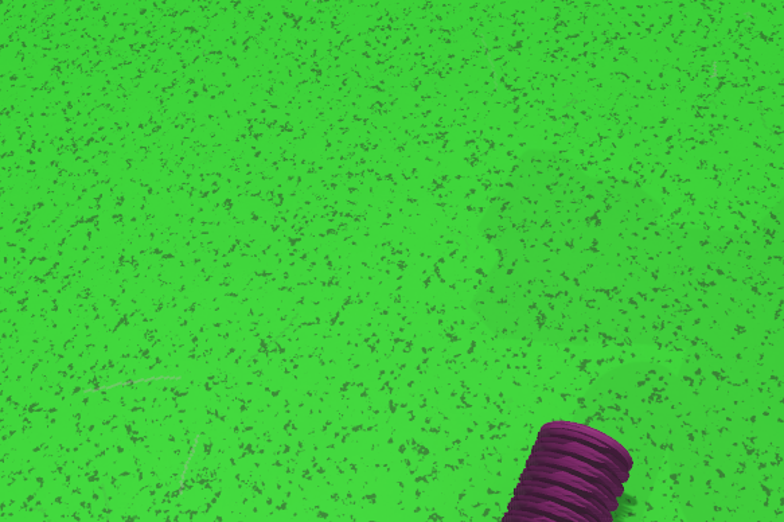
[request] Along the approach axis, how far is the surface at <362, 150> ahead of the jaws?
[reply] approx. 0.163 m
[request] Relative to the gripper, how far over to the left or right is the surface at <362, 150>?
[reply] 0.004 m to the left
